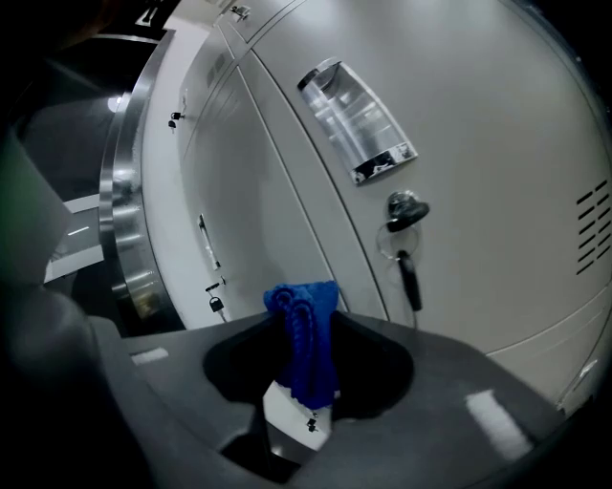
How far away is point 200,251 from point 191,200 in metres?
0.120

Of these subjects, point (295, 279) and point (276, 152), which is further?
point (295, 279)

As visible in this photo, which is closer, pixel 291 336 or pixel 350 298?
pixel 291 336

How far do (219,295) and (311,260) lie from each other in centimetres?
27.5

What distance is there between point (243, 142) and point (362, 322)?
20.3cm

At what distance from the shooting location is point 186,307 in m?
0.242

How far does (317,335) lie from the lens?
9.0 cm

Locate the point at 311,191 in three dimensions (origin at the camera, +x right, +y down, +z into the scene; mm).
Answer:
(3, -40, 111)

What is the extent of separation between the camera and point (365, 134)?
78 mm

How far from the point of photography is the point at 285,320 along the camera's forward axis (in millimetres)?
92

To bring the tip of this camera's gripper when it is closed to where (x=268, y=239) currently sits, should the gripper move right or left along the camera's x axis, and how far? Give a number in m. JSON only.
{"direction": "left", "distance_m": 0.034}

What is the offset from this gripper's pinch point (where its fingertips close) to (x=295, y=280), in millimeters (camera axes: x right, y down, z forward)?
(-5, -14, 37)

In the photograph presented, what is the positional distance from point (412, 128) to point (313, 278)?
137 mm

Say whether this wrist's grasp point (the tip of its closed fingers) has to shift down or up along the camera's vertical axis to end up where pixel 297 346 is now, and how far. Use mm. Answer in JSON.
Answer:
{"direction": "down", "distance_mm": 19}

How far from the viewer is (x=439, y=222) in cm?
6.9

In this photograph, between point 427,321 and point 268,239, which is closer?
point 427,321

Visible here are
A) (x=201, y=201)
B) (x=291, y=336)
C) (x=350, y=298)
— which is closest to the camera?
(x=291, y=336)

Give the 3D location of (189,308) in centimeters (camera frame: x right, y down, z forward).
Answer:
(-25.3, 14.3, 24.5)

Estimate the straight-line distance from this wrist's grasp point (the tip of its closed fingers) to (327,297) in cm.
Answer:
2.8

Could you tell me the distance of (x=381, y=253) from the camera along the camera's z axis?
0.094 metres

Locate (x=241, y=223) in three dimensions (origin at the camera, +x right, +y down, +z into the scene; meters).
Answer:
(-0.082, -0.024, 0.171)

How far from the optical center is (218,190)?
18.7 cm

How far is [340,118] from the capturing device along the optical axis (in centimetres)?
8.3

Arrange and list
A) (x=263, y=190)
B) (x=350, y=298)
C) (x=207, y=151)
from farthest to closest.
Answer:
(x=207, y=151) → (x=263, y=190) → (x=350, y=298)

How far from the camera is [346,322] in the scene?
80 millimetres

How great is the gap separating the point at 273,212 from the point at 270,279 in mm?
79

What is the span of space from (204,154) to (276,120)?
0.580 ft
